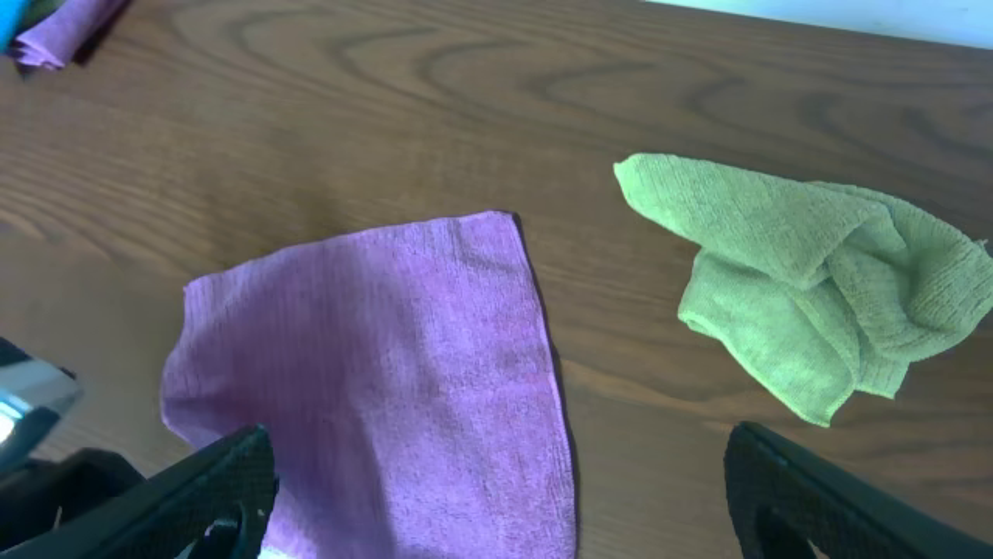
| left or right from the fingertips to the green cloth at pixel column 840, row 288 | right |
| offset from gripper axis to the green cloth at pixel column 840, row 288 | right by 9.3 in; down by 3.0 in |
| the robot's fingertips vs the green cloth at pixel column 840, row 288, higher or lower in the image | lower |
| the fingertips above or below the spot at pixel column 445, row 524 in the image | above |
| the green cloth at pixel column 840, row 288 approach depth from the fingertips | 9.3 in |
